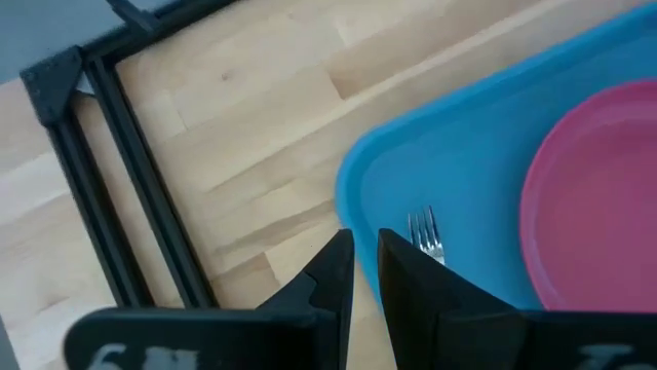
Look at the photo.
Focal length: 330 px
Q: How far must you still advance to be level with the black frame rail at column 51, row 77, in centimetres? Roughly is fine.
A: About 24 centimetres along the axis.
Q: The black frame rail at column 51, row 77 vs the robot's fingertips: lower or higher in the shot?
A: The black frame rail at column 51, row 77 is higher in the shot.
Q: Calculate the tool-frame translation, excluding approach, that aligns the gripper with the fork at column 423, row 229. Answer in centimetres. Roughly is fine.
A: The gripper should go 8 centimetres to the right and 9 centimetres down.
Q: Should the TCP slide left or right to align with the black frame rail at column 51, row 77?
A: Left, judging by the image.
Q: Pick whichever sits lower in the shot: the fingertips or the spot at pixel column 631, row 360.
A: The spot at pixel column 631, row 360 is lower in the shot.
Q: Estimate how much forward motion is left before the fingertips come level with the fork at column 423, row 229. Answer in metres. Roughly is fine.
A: It's 0.18 metres.
